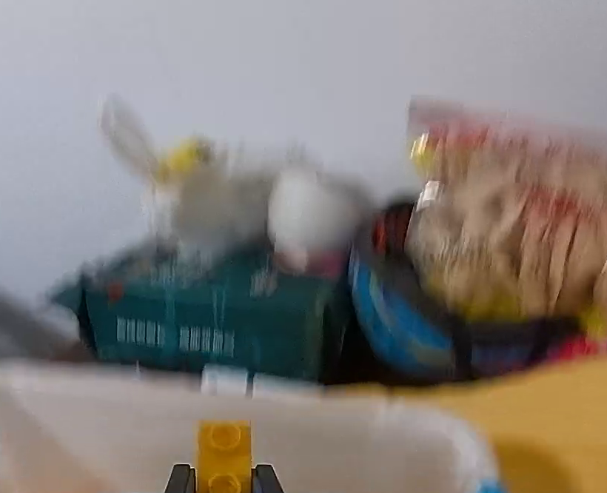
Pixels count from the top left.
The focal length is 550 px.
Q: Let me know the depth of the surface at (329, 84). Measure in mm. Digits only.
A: 580
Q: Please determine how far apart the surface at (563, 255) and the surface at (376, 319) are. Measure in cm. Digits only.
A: 16.9
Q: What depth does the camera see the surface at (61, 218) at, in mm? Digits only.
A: 725
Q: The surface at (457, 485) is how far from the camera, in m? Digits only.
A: 0.210
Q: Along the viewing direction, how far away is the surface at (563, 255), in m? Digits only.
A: 0.399
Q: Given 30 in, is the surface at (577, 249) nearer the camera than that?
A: yes
